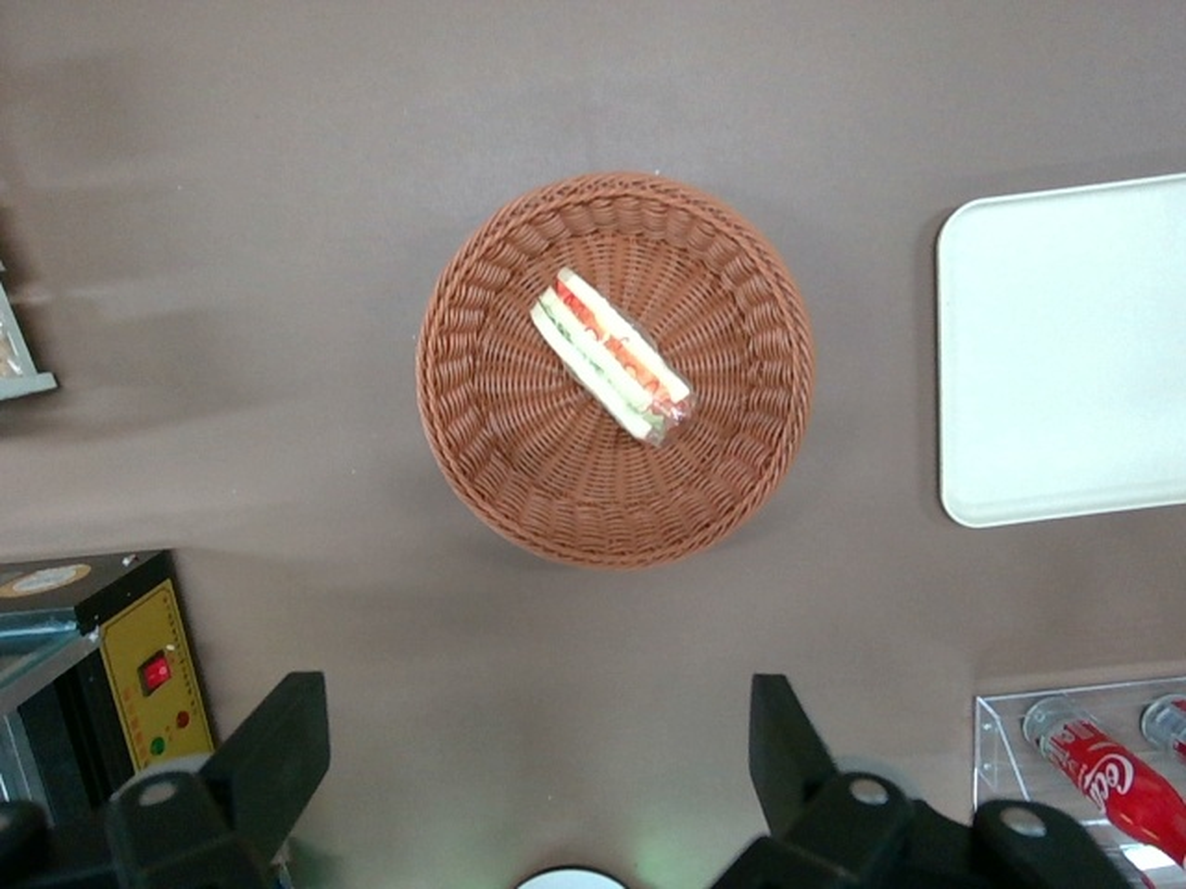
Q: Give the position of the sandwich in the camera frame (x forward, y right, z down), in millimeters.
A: (488, 8, -65)
